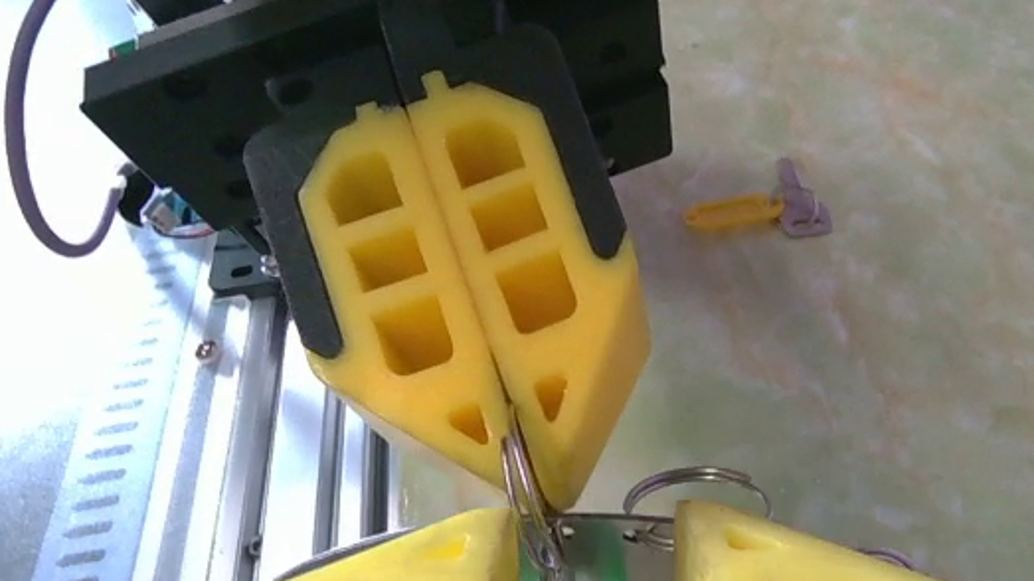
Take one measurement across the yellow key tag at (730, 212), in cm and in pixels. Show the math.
True span ≈ 4.9 cm
Edges: (684, 219), (784, 205)
Apparent span = √((784 - 684)² + (219 - 205)²) = 101 px
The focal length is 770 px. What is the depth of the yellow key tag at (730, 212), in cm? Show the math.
Distance = focal length · true span / apparent span = 770 · 4.9 / 101 = 37.4 cm
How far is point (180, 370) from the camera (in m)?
0.348
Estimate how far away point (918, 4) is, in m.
0.469
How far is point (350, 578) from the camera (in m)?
0.073
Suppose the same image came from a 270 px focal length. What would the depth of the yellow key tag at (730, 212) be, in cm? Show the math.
Distance = focal length · true span / apparent span = 270 · 4.9 / 101 = 13.1 cm
